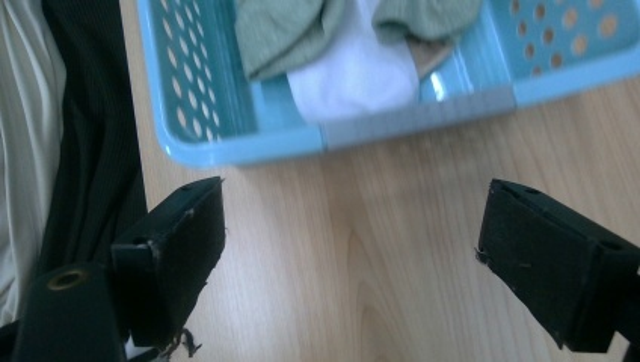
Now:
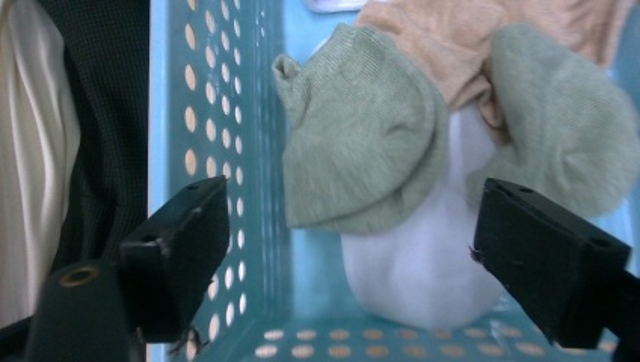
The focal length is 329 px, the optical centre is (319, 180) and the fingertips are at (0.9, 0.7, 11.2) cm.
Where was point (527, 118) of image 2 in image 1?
out of view
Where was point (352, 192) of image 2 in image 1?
[286, 29]
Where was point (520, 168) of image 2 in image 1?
out of view
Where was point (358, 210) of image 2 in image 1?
[294, 42]
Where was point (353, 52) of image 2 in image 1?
out of view
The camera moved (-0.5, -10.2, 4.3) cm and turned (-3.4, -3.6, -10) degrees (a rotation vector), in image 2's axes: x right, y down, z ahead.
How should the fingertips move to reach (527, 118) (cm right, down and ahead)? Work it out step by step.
In image 1: out of view, so can't triangulate
Depth: about 12.7 cm
Right of the camera = (x - centre x) * depth / focal length = (527 - 319) * 12.7 / 329 = 8.0 cm
Down from the camera = (y - centre y) * depth / focal length = (118 - 180) * 12.7 / 329 = -2.4 cm
Offset = (right, down, depth) - fingertips = (8.0, -2.4, 12.7) - (0.9, 0.7, 11.2) = (7.1, -3.1, 1.5) cm
Is that point where the fingertips would close? no
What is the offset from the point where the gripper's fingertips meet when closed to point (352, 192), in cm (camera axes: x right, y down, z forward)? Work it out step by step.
In image 1: (286, 29)
Lens distortion: small
Without the rotation = (286, 29) rotated by (3.4, 3.6, 10) degrees = (335, 3)
Parallax in y = 3 - 192 = -189 px
Pixels from centre = 3 - 180 = -177 px
Depth = (focal length * move down - pixels from centre * move ahead) / parallax = (329 * (-10.2) - (-177) * 4.3) / (-189) = (-3355.8 - (-761.1)) / (-189) = -2594.7 / (-189) = 13.7 cm
Right of the camera = (x - centre x) * depth / focal length = (352 - 319) * 13.7 / 329 = 1.4 cm
Down from the camera = (y - centre y) * depth / focal length = (192 - 180) * 13.7 / 329 = 0.5 cm
Offset = (right, down, depth) - fingertips = (1.4, 0.5, 13.7) - (0.9, 0.7, 11.2) = (0.5, -0.2, 2.5) cm
Is that point where the fingertips would close? no
